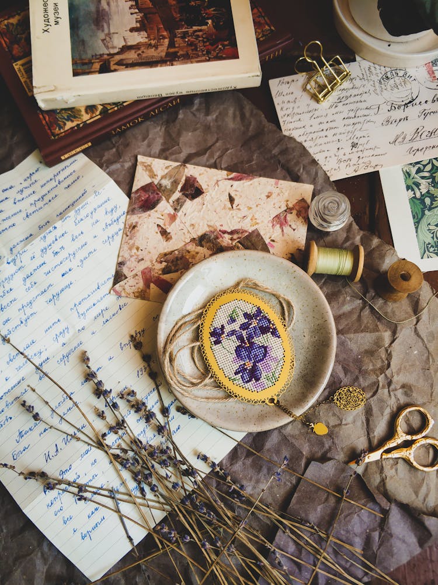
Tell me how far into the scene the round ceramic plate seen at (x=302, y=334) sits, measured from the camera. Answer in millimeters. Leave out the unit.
519

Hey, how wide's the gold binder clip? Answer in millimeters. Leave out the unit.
33

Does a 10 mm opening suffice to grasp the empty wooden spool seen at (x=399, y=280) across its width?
nope

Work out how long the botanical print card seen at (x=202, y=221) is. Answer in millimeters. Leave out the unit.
158

